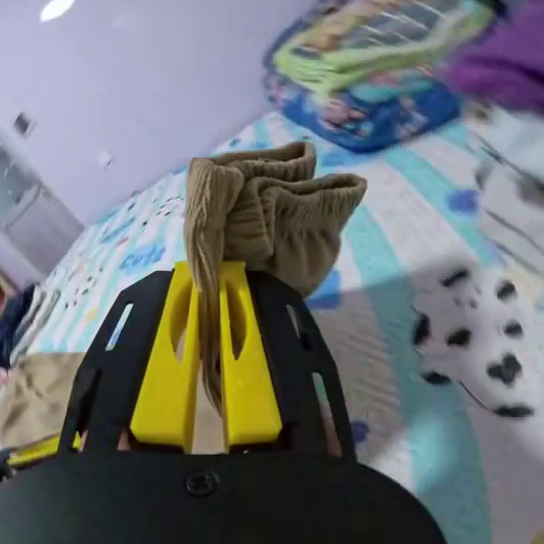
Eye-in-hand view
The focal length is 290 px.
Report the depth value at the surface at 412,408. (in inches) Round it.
10 inches

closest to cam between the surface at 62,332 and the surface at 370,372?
the surface at 370,372

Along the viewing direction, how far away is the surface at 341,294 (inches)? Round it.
15 inches

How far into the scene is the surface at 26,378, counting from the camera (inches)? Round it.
21 inches

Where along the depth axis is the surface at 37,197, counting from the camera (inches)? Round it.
61 inches

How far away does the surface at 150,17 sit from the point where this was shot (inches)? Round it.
38 inches

